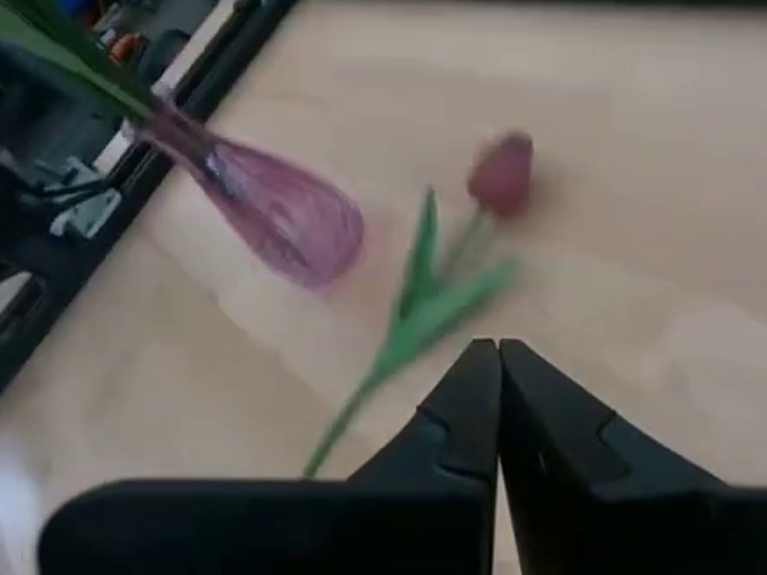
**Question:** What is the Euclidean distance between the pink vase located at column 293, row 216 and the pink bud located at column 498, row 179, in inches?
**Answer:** It comes to 4.8 in.

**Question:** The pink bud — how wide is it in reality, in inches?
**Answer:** About 1.2 in.

